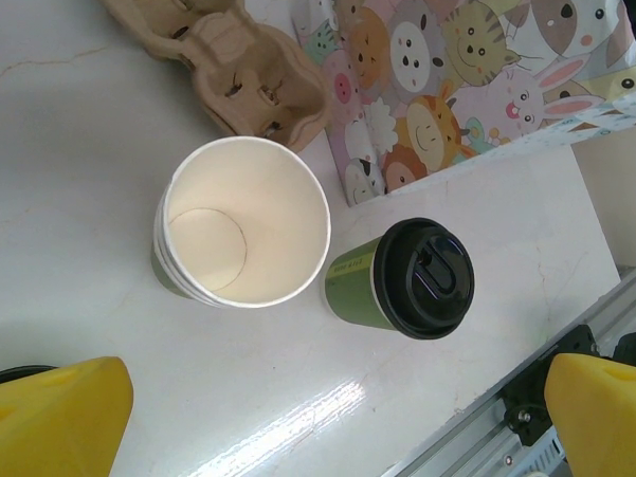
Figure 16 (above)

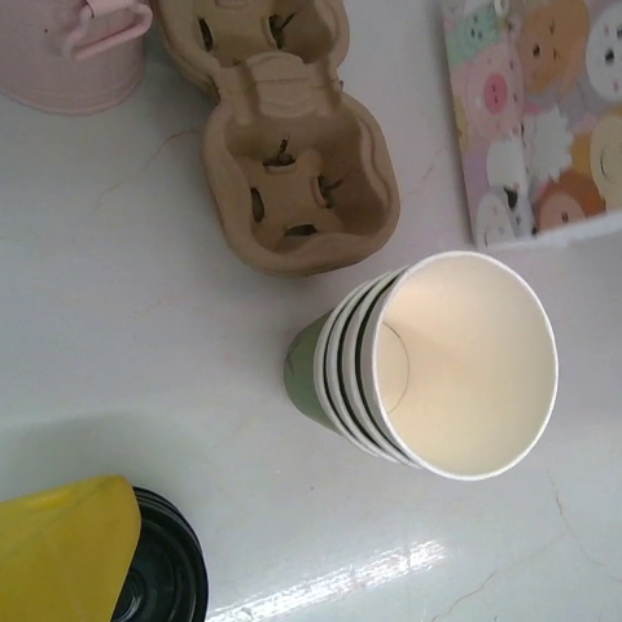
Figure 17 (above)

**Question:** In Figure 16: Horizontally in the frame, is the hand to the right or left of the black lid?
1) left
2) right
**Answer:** 1) left

